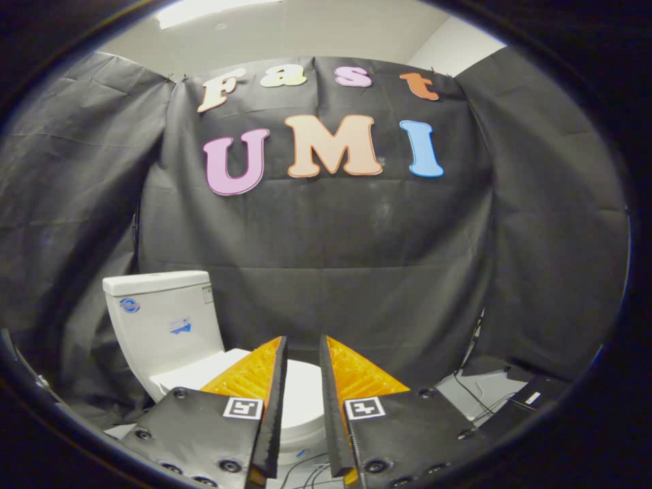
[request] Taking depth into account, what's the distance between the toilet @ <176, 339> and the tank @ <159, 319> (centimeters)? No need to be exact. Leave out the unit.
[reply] 9
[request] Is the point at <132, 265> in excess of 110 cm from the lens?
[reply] no
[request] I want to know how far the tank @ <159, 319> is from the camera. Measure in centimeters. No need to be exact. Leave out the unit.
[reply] 44
